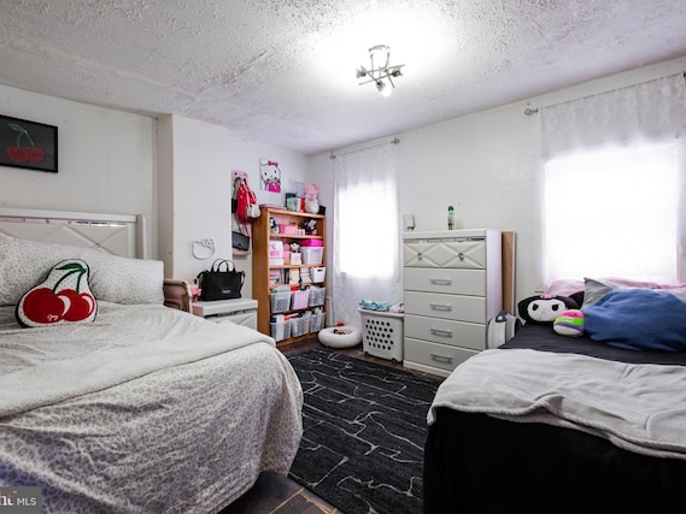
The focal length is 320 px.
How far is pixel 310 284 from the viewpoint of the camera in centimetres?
410

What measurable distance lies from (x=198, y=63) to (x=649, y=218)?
3.24 m

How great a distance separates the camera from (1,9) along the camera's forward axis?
1636mm

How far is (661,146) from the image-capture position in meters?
2.21

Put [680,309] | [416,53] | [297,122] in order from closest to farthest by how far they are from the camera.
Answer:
1. [680,309]
2. [416,53]
3. [297,122]

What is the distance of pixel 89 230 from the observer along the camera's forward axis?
2614 mm

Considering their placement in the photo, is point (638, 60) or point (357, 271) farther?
point (357, 271)

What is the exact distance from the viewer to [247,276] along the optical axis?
3.72m

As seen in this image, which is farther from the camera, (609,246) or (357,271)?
(357,271)

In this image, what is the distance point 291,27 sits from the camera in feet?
5.85

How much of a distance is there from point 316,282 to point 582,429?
3.40 meters

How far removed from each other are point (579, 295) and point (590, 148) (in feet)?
3.76

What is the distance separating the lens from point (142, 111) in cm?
288

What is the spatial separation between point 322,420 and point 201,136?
8.94 ft

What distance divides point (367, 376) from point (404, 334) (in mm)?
540

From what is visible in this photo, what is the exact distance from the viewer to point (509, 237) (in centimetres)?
284

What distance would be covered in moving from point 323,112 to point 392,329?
213cm

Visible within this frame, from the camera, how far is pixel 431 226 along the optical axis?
334 centimetres

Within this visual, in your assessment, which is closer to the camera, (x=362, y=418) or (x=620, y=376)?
(x=620, y=376)

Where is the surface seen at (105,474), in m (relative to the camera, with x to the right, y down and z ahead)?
(-0.71, 0.65, 0.97)

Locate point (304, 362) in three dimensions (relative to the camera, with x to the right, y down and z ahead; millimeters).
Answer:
(-371, 1016, 3104)

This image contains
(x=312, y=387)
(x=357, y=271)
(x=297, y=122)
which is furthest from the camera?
(x=357, y=271)

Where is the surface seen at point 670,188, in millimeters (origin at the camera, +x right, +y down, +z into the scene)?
(2201, -461, 2175)
